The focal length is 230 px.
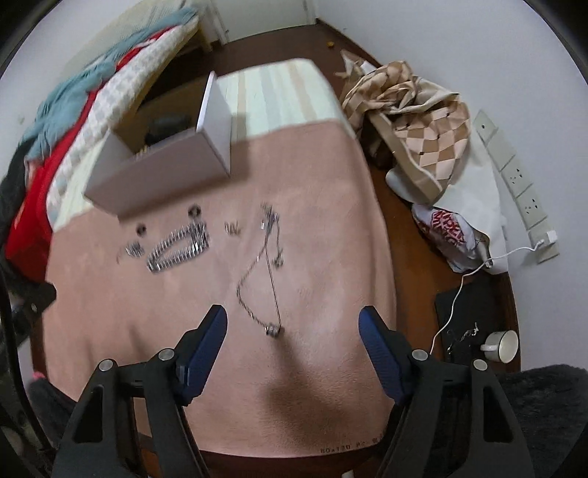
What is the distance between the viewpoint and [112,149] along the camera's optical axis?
22.4 cm

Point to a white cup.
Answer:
(504, 346)

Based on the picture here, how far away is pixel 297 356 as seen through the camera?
6.33 inches

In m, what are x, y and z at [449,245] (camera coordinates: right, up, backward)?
(0.403, 0.012, -0.480)

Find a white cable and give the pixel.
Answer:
[454,305]

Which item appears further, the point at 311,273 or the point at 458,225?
the point at 458,225

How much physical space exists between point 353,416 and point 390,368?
10.7 cm

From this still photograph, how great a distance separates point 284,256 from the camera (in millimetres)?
188

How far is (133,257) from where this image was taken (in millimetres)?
217

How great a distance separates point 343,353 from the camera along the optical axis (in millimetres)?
156

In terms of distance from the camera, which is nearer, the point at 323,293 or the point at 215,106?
the point at 323,293

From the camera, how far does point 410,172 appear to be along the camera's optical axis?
488mm

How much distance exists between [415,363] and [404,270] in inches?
23.22

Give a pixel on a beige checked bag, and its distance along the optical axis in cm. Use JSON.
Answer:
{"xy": [423, 121], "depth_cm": 49.6}

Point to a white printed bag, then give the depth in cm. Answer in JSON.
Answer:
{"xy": [452, 232], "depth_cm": 43.0}

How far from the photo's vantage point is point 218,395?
0.157 m

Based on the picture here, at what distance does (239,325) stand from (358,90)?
63.7 cm

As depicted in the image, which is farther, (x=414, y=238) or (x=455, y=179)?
(x=414, y=238)

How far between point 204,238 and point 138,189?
0.348 feet

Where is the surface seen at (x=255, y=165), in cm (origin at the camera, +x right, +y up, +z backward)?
(-3.8, 8.8, -22.4)

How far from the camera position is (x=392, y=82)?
18.68 inches
